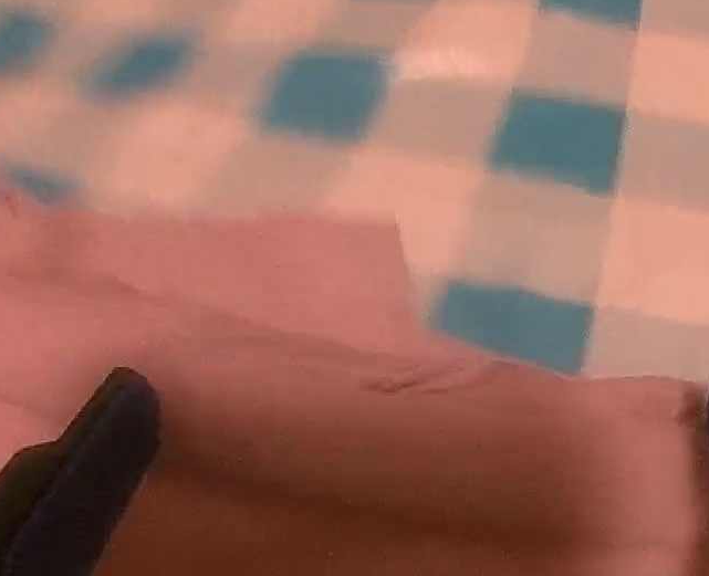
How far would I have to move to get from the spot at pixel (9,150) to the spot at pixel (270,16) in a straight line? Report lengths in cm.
The distance is about 16.6 centimeters.
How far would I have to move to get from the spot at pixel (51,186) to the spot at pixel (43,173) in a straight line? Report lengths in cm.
The distance is about 1.2 centimeters.
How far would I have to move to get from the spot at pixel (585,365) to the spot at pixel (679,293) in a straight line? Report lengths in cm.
The distance is about 4.7 centimeters.
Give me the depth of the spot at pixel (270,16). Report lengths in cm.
Somewhere near 36.2 centimeters.
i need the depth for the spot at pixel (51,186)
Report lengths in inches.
It's about 12.3 inches away.
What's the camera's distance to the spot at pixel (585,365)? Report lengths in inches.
Looks like 8.6 inches.
